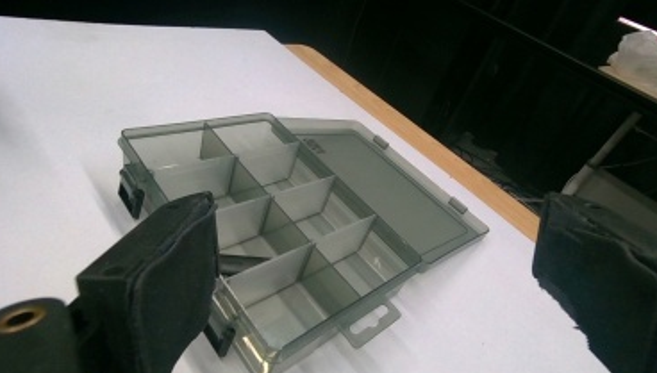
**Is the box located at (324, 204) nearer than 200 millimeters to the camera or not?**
No

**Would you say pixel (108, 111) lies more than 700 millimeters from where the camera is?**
No

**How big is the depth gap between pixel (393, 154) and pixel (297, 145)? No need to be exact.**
Something like 107 millimeters.

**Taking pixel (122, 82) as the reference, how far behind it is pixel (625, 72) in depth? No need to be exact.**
Just about 618 millimeters.

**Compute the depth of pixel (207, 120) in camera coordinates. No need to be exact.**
Looks like 320 millimeters.

